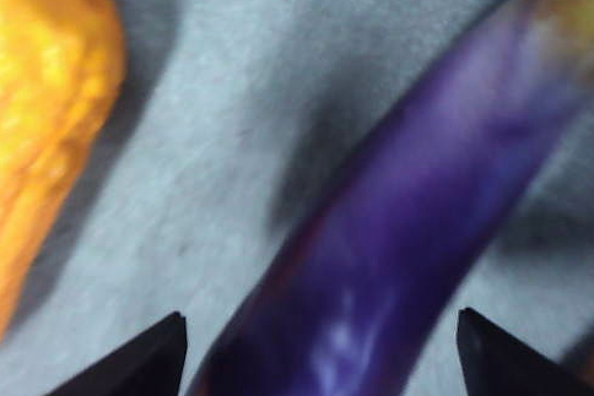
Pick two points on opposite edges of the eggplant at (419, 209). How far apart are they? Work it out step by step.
Real size ~ 3.7 cm
Edge pixels: (348, 163), (481, 250)
Size in the image = sqrt((481 - 348)**2 + (250 - 163)**2) = 159 px
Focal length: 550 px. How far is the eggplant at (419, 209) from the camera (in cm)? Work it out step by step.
Distance = focal length * real size / size in the image = 550 * 3.7 / 159 = 12.8 cm
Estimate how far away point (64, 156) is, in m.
0.132
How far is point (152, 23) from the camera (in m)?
0.141
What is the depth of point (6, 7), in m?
0.113
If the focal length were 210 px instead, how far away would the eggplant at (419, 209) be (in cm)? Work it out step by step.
Distance = focal length * real size / size in the image = 210 * 3.7 / 159 = 4.9 cm
